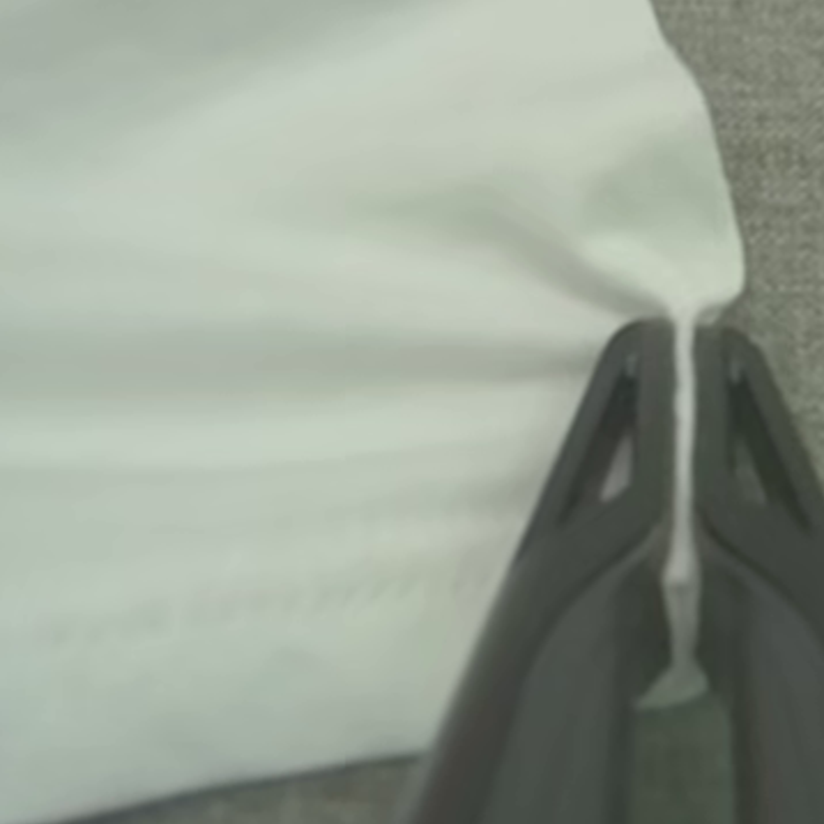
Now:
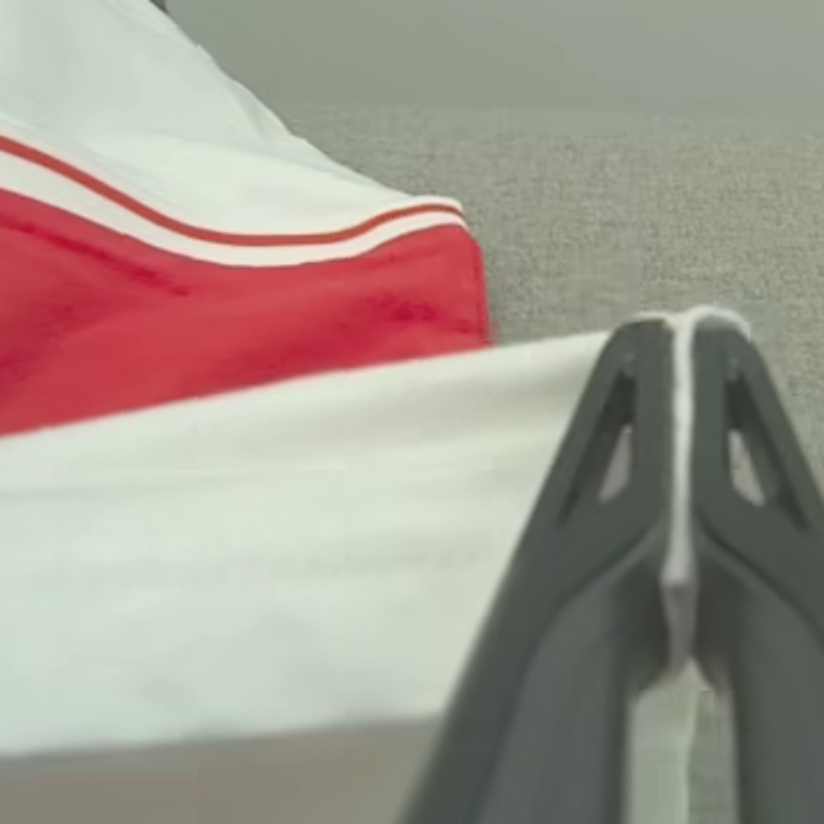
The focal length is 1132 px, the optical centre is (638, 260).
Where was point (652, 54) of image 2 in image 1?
out of view
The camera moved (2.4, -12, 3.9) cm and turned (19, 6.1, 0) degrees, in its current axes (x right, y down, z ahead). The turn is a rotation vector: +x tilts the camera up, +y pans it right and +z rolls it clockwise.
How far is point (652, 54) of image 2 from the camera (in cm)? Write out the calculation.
Match in image 1: out of view, so can't triangulate
Estimated depth ≈ 62.7 cm
